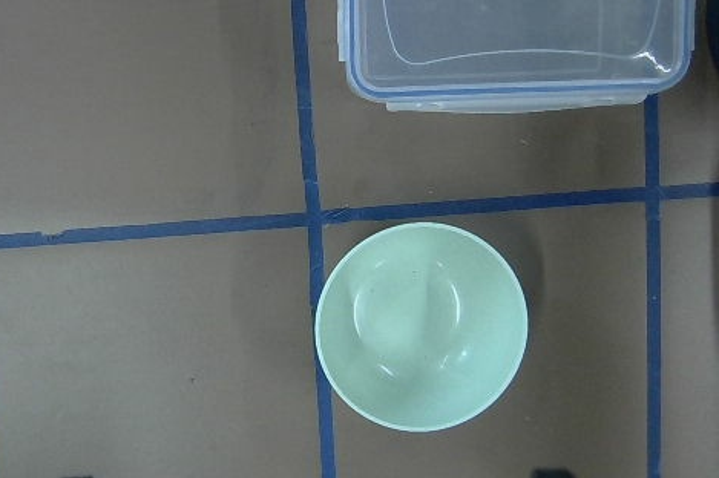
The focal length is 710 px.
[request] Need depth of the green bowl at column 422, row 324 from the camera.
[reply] 49.6 cm.
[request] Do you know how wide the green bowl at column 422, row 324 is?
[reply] 13.4 cm.
